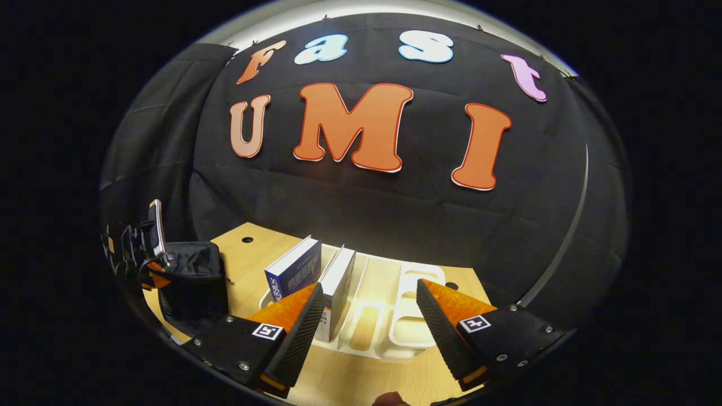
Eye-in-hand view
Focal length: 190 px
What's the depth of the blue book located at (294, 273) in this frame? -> 11.2 inches
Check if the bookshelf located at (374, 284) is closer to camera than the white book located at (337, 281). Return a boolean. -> false
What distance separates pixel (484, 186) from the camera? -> 18.9 inches
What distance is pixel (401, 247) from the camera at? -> 25.5 inches
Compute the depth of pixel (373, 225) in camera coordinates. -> 25.0 inches
